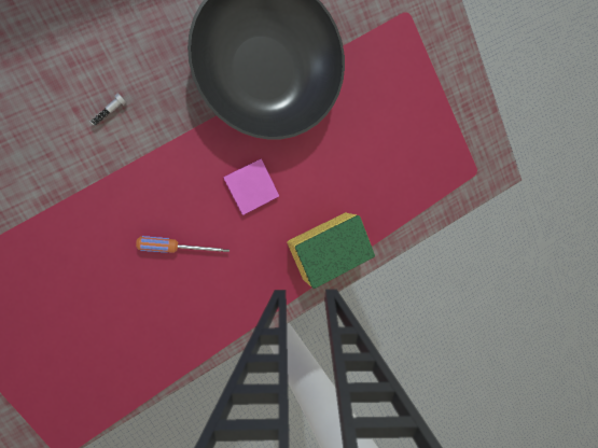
To line the gripper up with the bolt near (109, 109), it needs to move 0.186 meters left.
The estimated depth of the tile near (251, 186) from the camera is 0.430 meters.
Relative to the jaws, the side-to-side position of the screwdriver near (167, 245) is 0.135 meters left.
Distance from the claw tips to the bowl near (266, 55) is estimated at 0.362 meters.
Relative to the gripper, the tile near (251, 186) is on the left.
